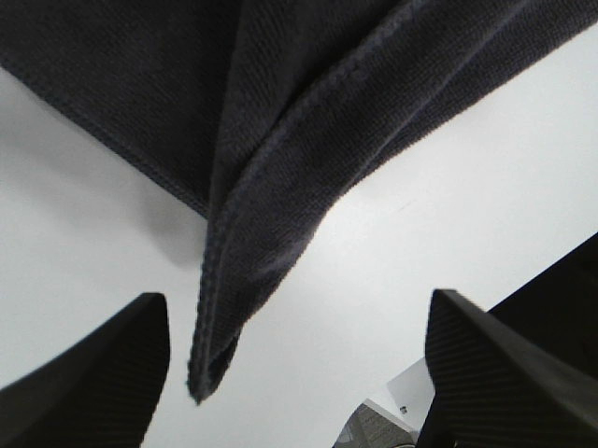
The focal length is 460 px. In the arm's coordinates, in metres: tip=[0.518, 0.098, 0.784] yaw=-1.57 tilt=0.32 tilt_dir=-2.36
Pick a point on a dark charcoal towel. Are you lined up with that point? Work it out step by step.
Dark charcoal towel: pixel (256, 106)
Where the gripper would land: (274, 252)
Offset right in the image: about -0.004 m
Offset up in the image: about 0.046 m
Image right, in the arm's axes = (cos(yaw), sin(yaw)) = (cos(-1.57), sin(-1.57)) = (0.001, -1.000)
Image up, in the arm's axes = (-sin(yaw), cos(yaw)) = (1.000, 0.001)
Move = offset right * image right + offset up * image up = -0.004 * (0.001, -1.000) + 0.046 * (1.000, 0.001) = (0.046, 0.004) m
Target = tip + move = (0.518, 0.098) + (0.046, 0.004) = (0.564, 0.102) m
Distance to move = sqrt(0.046^2 + 0.004^2) = 0.046 m
Lined up (within 0.02 m)? 0.046 >= 0.02, so no
